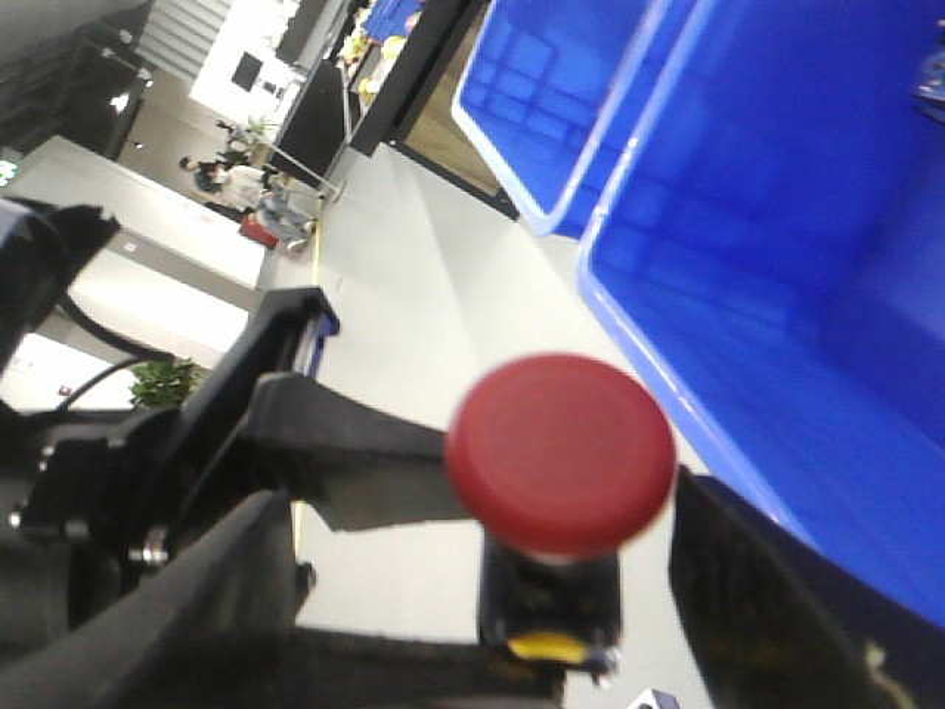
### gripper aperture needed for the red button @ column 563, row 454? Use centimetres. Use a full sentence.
The physical width of the red button @ column 563, row 454 comes out to 3.6 cm.

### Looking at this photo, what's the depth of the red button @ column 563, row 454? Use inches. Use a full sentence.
In camera coordinates, the red button @ column 563, row 454 has a depth of 4.7 in.

